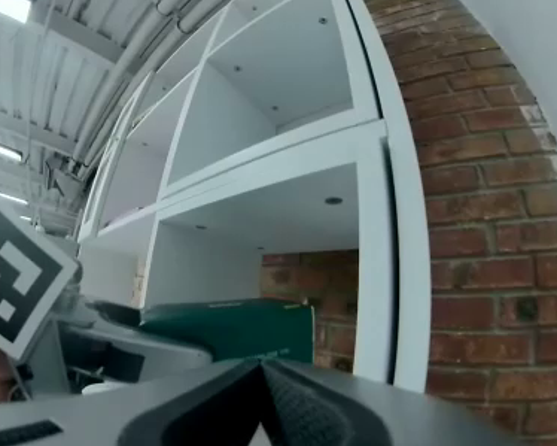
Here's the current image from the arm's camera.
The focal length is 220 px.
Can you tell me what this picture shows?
A low, tilted view looks up at white open shelving beside a brick wall, with a dark green box in front and dark gripper parts at the bottom edge.
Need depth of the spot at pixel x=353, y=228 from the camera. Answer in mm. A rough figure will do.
256
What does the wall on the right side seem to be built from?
Reddish-brown brick
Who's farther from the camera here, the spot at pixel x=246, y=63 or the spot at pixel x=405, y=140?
spot at pixel x=246, y=63
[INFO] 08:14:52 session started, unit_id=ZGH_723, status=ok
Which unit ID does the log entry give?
The log entry gives the unit ID as ZGH_723.
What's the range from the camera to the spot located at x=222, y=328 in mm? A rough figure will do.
163
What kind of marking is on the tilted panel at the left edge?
A black and white blocky square pattern
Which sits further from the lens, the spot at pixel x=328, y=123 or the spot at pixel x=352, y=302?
spot at pixel x=352, y=302
